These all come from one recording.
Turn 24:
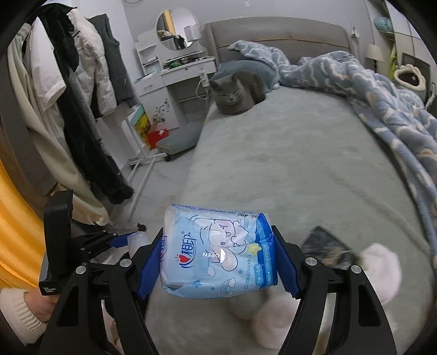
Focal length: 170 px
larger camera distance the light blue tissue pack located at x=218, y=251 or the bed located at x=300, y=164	The bed
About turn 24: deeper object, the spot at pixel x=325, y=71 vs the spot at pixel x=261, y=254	The spot at pixel x=325, y=71
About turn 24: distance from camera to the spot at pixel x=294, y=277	2.5 in
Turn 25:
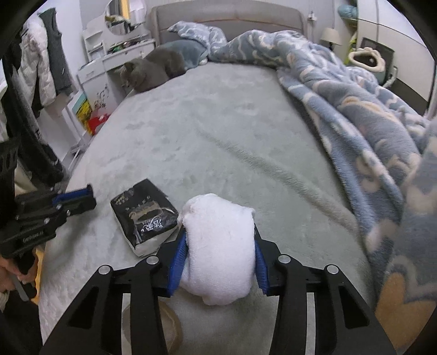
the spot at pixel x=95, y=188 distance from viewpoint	7.8 in
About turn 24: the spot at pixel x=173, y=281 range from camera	3.1 in
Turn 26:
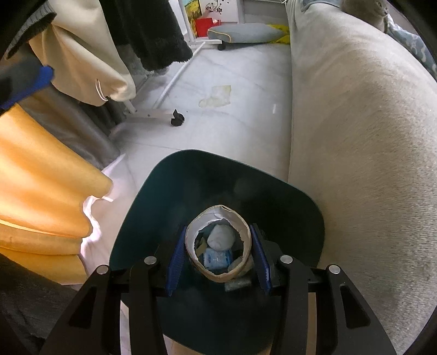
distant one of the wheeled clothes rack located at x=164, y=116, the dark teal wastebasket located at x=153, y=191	The wheeled clothes rack
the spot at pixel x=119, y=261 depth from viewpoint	6.8 in
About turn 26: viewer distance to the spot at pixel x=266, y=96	22.9 in
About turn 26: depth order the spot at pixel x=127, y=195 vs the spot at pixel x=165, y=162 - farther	The spot at pixel x=127, y=195
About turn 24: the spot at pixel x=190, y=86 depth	57.8 in
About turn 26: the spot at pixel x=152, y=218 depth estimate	9.0 in
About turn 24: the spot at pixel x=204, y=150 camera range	16.7 in
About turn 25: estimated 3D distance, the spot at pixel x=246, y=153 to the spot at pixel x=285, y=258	6.2 in
